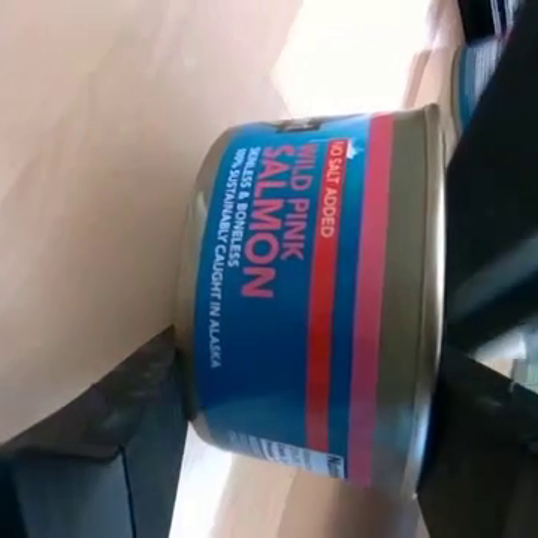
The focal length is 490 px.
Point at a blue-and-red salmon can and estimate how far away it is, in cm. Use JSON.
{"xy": [307, 284], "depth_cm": 7.7}
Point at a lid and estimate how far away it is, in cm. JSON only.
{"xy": [429, 299], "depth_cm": 7.2}
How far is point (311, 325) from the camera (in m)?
0.08
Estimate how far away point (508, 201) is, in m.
0.08
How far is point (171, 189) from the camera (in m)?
0.11
